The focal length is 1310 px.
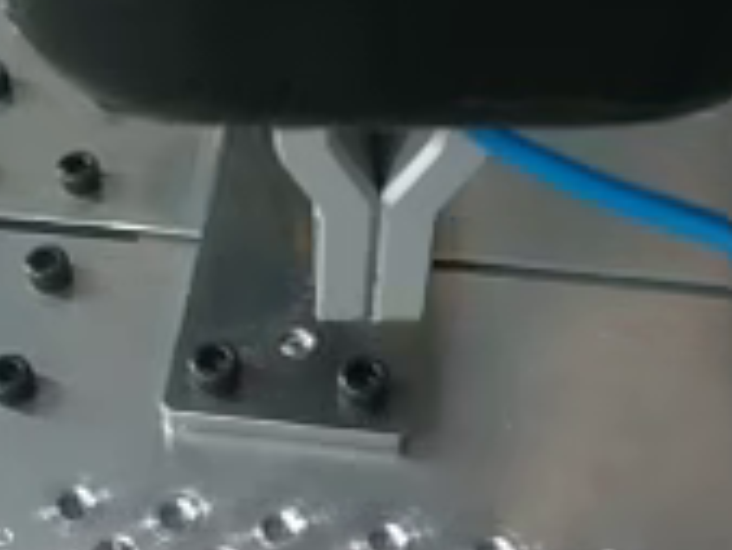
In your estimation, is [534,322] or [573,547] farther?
[534,322]

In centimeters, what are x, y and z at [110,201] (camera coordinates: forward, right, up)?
(30.4, -6.0, 1.7)

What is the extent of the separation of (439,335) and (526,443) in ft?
0.101

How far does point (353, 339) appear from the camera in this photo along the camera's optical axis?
27.6 cm

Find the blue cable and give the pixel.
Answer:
[729, 244]

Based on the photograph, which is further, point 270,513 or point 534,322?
point 534,322

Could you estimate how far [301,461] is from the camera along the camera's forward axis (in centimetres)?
26.1

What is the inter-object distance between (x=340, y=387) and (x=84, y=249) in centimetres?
7.2

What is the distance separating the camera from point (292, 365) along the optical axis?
270 mm

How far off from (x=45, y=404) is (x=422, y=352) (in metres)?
0.079

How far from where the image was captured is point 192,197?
0.999ft

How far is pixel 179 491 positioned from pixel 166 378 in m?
0.024

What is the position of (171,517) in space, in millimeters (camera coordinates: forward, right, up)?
(252, -37, -47)

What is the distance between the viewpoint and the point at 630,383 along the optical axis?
276mm

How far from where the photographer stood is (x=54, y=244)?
0.964 feet

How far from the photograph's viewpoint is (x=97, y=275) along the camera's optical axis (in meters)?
0.290

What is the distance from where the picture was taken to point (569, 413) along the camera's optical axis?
0.271 m
